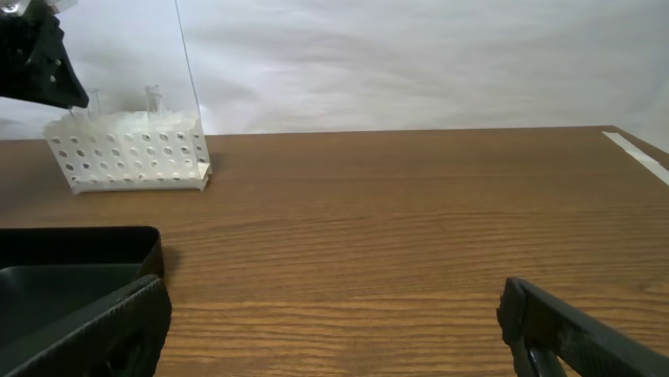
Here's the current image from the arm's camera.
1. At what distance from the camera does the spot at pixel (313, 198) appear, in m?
0.45 metres.
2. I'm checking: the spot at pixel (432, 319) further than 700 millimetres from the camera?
No.
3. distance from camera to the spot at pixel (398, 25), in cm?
54 centimetres.
